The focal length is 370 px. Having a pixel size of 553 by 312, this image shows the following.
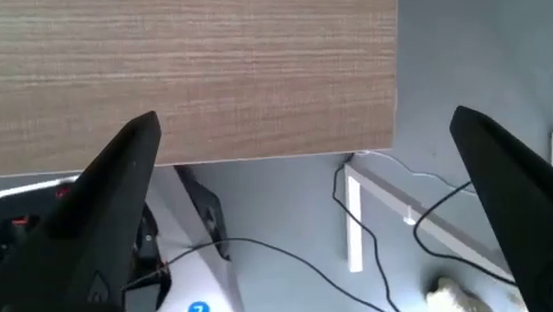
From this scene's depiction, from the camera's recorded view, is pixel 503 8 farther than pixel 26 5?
Yes

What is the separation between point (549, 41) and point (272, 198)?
1.034m

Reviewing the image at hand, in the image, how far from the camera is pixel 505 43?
1172mm

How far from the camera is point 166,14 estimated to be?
260 millimetres

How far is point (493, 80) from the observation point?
1.186m

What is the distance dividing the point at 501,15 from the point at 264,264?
3.515 feet

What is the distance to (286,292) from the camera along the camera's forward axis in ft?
3.789

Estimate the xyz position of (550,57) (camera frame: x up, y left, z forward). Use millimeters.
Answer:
(323, -898, 1207)

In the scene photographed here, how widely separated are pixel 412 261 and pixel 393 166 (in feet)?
1.036

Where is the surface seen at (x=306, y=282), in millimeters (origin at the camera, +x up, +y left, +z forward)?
(-391, -93, 1161)

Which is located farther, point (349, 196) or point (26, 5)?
point (349, 196)

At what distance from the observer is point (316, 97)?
29.9 centimetres

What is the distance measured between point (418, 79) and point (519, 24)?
0.386 meters

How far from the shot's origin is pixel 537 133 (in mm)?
1244

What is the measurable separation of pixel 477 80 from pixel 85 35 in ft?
3.985

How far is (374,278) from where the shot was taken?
1202 millimetres

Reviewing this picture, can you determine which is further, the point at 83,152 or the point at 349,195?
the point at 349,195

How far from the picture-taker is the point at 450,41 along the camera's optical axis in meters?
1.138

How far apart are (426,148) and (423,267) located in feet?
1.263

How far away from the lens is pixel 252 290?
3.726 feet

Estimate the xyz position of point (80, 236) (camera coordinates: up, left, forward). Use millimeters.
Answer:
(-17, 41, 77)
